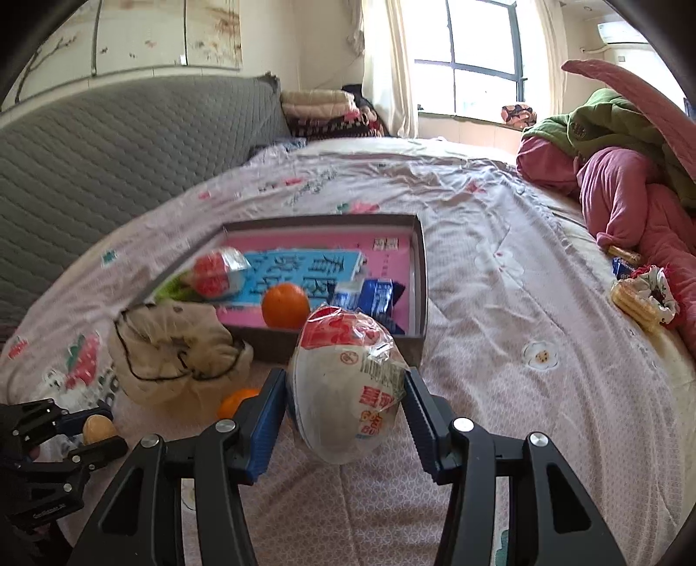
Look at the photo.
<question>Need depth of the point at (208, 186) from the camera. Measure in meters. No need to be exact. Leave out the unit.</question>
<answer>0.70</answer>
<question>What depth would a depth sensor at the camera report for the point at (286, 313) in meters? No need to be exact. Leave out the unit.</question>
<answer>0.20</answer>
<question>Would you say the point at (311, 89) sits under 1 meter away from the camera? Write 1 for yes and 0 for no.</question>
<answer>0</answer>
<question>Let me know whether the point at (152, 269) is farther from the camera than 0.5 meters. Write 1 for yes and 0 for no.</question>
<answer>0</answer>
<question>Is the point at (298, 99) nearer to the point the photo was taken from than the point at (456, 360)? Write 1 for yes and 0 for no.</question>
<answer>0</answer>
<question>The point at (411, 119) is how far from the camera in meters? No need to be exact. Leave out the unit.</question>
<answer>2.04</answer>
